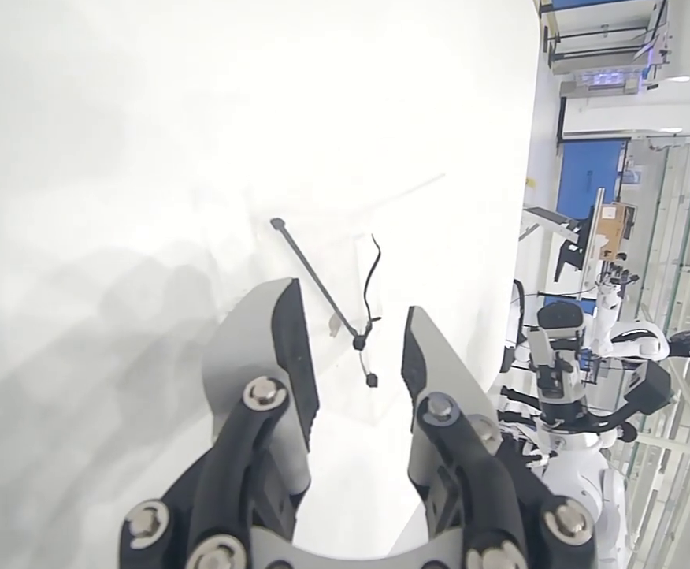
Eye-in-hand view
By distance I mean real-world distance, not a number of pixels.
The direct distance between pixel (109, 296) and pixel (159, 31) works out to 3.0in.
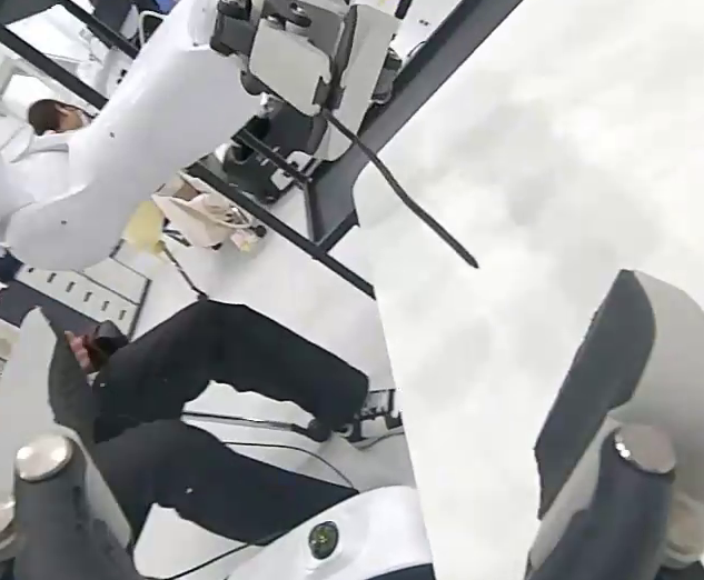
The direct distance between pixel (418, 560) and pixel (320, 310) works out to 35.7in.
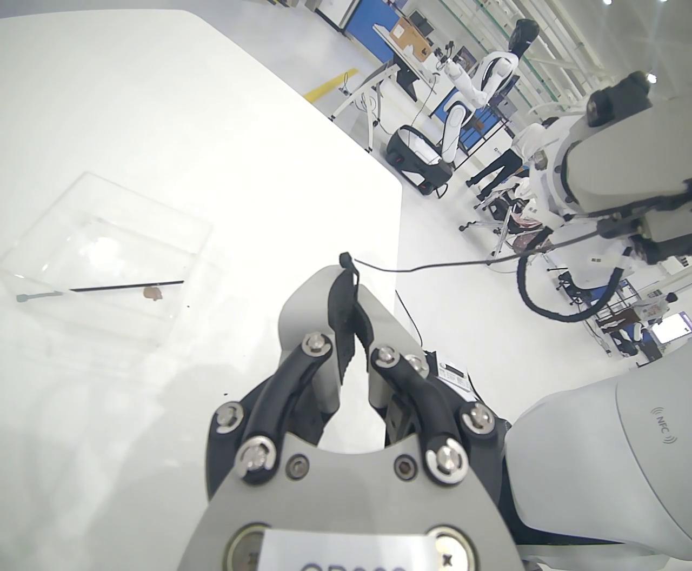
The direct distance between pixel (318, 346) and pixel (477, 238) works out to 127.6in.
